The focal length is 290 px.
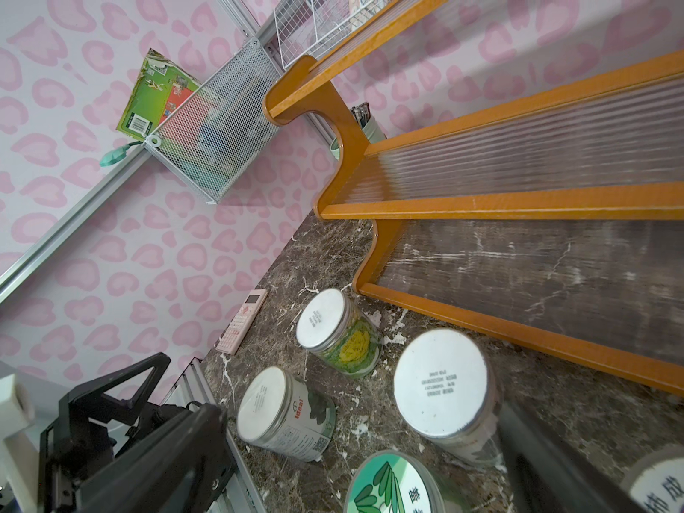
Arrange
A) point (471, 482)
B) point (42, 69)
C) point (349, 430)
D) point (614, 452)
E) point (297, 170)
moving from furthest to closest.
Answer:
point (297, 170) → point (42, 69) → point (349, 430) → point (471, 482) → point (614, 452)

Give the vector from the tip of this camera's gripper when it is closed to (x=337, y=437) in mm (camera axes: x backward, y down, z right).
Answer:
(-294, 178, -11)

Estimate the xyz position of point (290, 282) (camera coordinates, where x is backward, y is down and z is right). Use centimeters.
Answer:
(-72.0, 6.0, -12.5)

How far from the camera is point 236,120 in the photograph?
0.709 metres

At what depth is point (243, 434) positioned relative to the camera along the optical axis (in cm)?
33.9

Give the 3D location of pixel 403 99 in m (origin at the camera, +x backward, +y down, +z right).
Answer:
(-0.670, -0.343, 0.146)

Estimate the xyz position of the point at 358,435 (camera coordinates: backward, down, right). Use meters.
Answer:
(-0.371, 0.217, 0.022)

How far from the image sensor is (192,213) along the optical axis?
769mm

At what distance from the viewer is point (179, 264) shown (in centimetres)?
77.1

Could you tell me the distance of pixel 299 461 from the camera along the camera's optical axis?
1.327ft

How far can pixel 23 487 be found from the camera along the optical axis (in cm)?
22.6

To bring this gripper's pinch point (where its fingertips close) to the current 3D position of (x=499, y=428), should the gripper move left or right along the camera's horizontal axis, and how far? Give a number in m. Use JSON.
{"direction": "right", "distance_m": 0.045}

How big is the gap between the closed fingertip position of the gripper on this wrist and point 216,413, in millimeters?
47

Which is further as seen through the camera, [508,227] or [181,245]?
[181,245]

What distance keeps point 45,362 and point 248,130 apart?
0.655 metres

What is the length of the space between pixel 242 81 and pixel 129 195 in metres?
0.364

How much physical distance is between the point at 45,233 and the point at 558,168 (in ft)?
2.774

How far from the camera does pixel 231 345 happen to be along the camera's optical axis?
69.1 centimetres

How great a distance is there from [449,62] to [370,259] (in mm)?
390

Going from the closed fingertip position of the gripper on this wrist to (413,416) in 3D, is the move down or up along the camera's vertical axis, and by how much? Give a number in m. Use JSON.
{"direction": "down", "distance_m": 0.073}

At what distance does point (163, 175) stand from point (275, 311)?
16.33 inches

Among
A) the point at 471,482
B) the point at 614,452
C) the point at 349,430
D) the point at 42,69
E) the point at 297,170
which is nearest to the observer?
the point at 614,452

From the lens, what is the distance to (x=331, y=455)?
1.241 ft

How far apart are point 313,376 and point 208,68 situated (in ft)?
2.467

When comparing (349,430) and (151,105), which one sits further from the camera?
(151,105)

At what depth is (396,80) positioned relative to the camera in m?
0.640

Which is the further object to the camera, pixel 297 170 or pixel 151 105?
pixel 297 170
